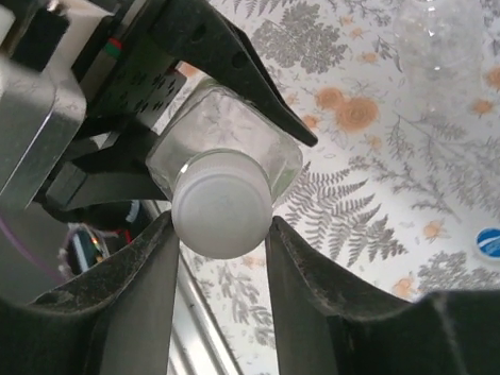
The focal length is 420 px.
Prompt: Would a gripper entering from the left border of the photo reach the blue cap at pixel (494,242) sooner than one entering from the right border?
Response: no

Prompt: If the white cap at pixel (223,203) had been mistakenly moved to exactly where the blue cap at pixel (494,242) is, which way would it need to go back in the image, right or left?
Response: left

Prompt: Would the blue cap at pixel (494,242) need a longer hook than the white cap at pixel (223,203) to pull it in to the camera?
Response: yes

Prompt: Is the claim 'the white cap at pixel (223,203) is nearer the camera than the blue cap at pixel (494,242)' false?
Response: no

